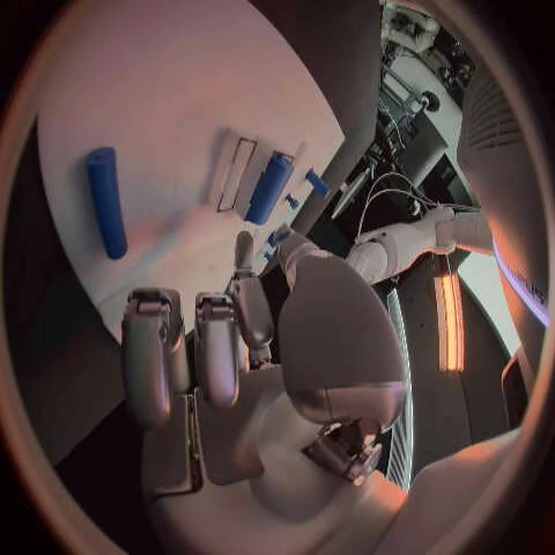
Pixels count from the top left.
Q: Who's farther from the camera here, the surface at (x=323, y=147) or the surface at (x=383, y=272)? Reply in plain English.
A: The surface at (x=383, y=272) is more distant.
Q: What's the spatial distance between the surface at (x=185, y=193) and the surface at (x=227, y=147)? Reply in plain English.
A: Around 4.2 centimeters.
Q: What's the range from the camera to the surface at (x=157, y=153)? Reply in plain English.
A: Roughly 6.3 centimeters.
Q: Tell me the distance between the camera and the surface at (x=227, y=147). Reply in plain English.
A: I'd say 10.0 centimeters.
